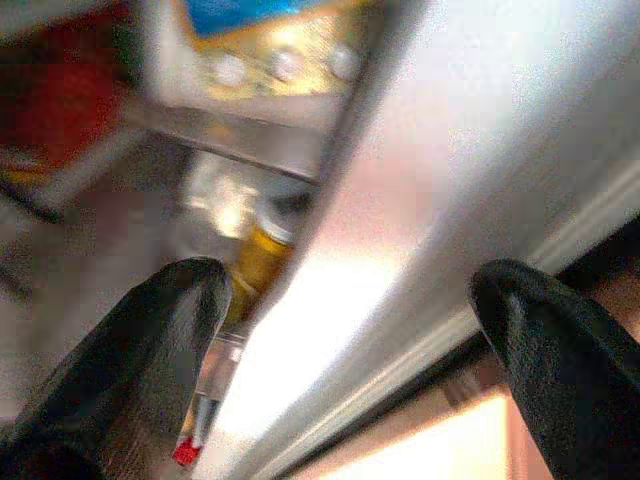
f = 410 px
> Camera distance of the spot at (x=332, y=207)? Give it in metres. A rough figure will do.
It's 0.10 metres away.
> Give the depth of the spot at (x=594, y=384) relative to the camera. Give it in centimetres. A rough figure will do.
Around 7 centimetres.
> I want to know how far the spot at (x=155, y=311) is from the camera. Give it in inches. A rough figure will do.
About 3 inches.
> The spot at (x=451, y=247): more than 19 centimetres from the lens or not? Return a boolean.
false
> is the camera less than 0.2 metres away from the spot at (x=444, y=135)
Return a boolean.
true
